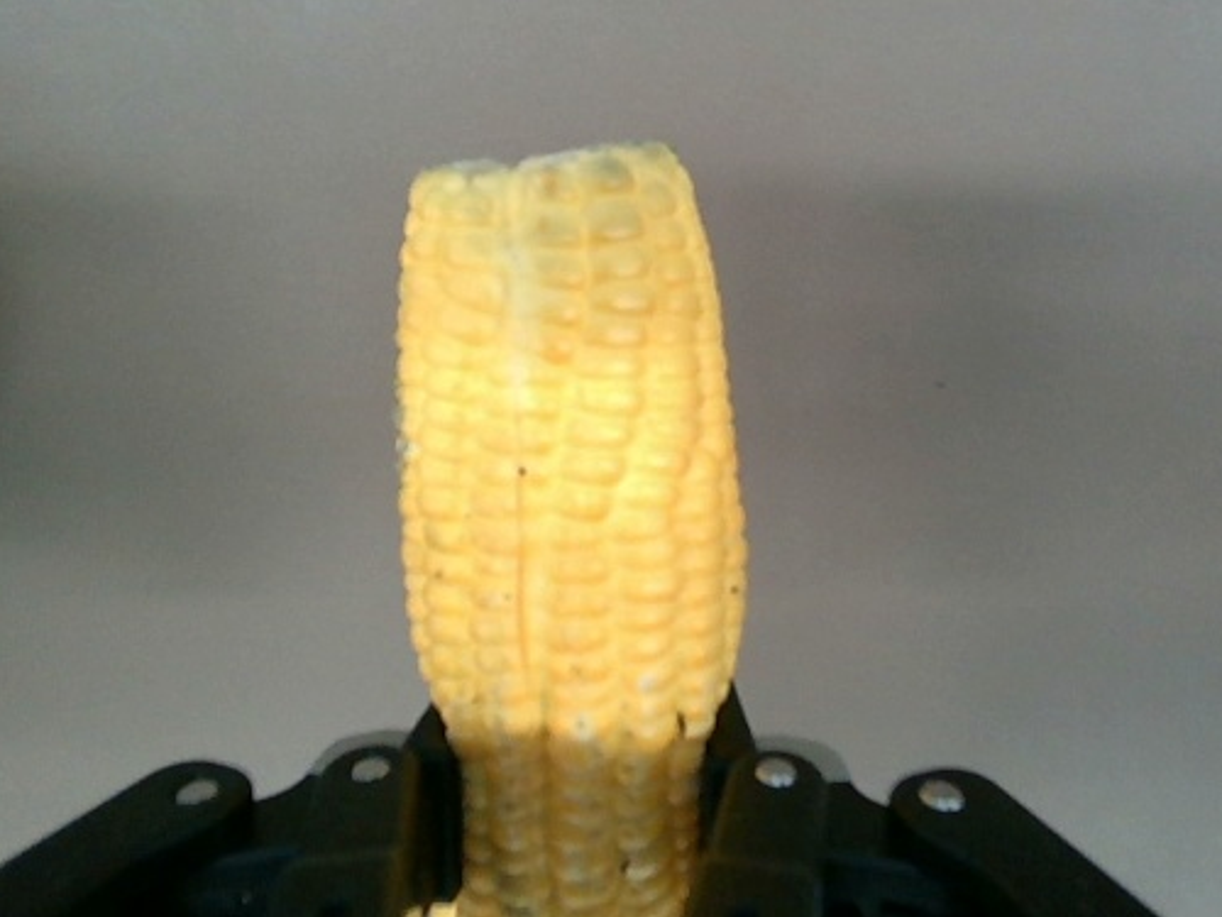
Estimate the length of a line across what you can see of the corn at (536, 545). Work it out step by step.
True span ≈ 4.3 cm
Endpoints: (403, 552), (740, 535)
Apparent span = √((740 - 403)² + (552 - 535)²) = 337 px
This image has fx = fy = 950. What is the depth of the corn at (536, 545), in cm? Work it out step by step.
Depth = focal length · true span / apparent span = 950 · 4.3 / 337 = 12.1 cm
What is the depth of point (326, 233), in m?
0.369
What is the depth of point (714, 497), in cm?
11.7
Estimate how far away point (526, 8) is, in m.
0.347
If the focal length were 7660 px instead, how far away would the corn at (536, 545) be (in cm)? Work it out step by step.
Depth = focal length · true span / apparent span = 7660 · 4.3 / 337 = 97.7 cm
